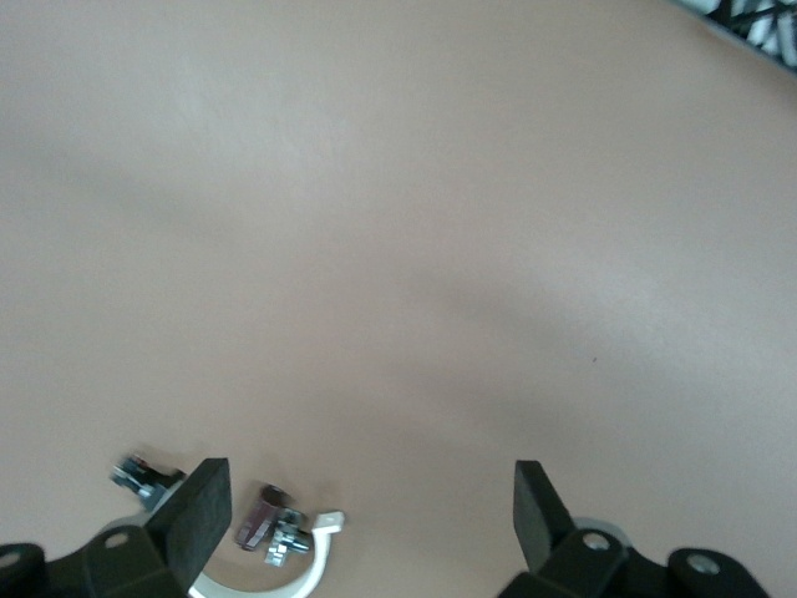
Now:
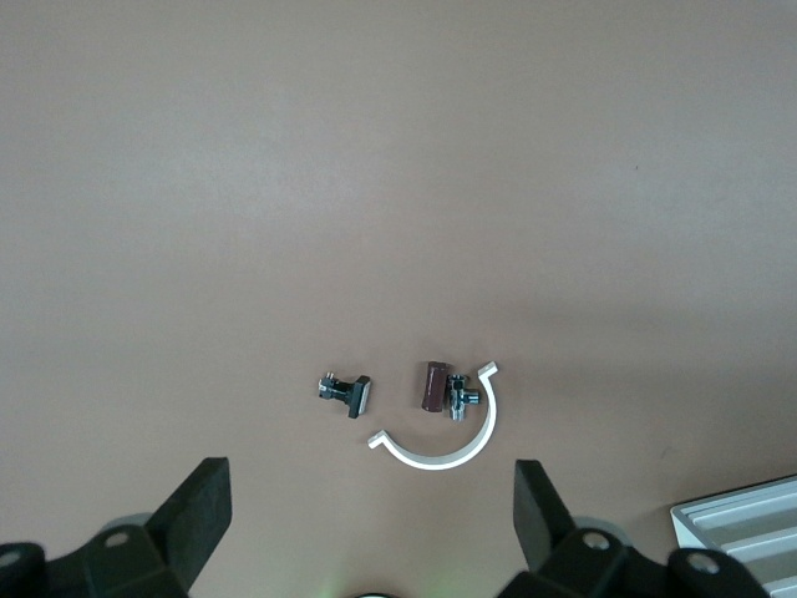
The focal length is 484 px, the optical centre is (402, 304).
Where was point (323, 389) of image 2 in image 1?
[119, 474]
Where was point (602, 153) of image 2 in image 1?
[562, 328]
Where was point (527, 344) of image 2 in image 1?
[389, 506]
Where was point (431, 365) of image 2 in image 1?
[263, 493]
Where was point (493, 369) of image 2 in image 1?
[337, 526]
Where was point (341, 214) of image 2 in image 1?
[221, 272]
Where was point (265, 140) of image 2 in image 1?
[155, 139]
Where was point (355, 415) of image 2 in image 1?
hidden
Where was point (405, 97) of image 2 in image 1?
[355, 163]
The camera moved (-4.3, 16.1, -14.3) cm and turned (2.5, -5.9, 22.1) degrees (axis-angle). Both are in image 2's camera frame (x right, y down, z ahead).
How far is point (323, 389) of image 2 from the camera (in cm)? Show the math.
Match in image 1: (119, 474)
Lens distortion: small
Without the rotation = (119, 474) rotated by (-2.5, 5.9, -22.1) degrees = (261, 572)
Shift in y = 572 - 389 = 183 px
Pixels from centre = 572 - 304 = 268 px
Depth = (focal length * move down - pixels from centre * move ahead) / shift = (484 * 16.1 - 268 * (-14.3)) / 183 = (7792.4 - (-3832.4)) / 183 = 11624.8 / 183 = 63.5 cm
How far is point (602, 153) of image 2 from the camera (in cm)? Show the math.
Match in image 1: (562, 328)
Lens distortion: small
Without the rotation = (562, 328) rotated by (-2.5, 5.9, -22.1) degrees = (620, 276)
Shift in y = 276 - 153 = 123 px
Pixels from centre = 276 - 304 = -28 px
Depth = (focal length * move down - pixels from centre * move ahead) / shift = (484 * 16.1 - (-28) * (-14.3)) / 123 = (7792.4 - 400.4) / 123 = 7392 / 123 = 60.1 cm
